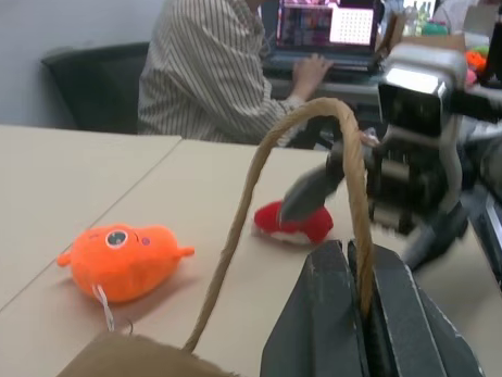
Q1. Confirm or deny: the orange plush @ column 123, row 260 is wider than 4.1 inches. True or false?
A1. False

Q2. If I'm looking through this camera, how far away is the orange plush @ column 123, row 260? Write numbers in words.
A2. Fourteen inches

